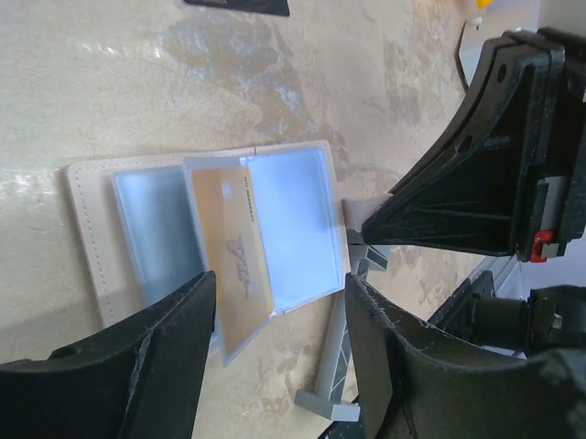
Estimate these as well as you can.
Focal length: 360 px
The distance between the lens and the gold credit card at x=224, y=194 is 6.8 inches.
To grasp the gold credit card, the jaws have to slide left.
